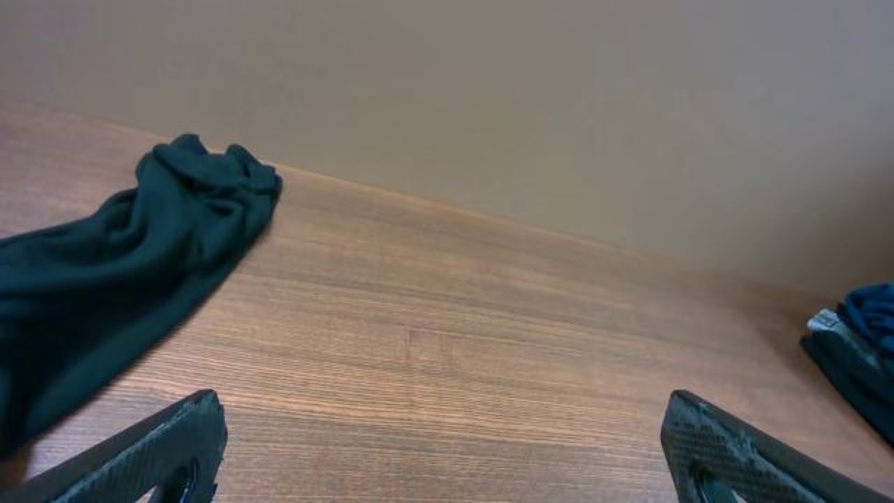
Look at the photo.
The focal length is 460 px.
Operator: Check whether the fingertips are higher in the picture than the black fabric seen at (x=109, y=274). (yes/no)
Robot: No.
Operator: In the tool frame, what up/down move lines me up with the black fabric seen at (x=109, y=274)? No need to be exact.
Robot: Down: 0.06 meters.
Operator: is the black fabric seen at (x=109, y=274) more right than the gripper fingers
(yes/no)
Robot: No.
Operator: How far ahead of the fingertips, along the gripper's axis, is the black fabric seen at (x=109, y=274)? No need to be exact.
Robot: 0.17 meters.
